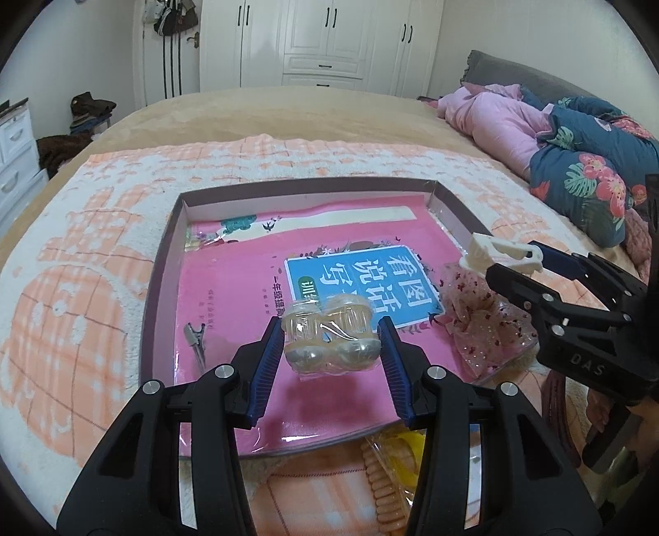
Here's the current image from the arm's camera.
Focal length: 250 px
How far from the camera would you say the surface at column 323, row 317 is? 108 mm
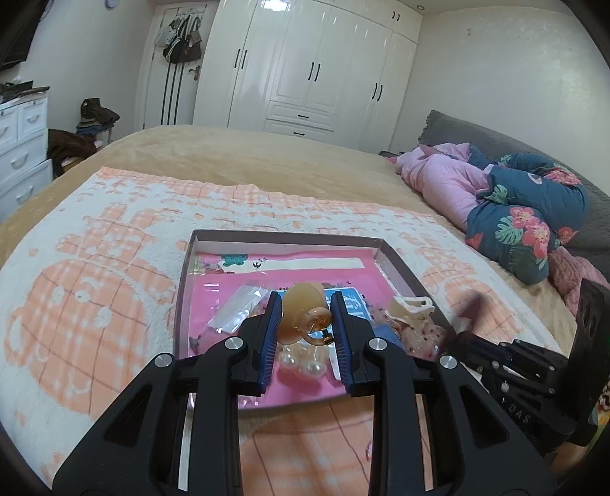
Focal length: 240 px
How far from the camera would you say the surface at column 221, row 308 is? 230 mm
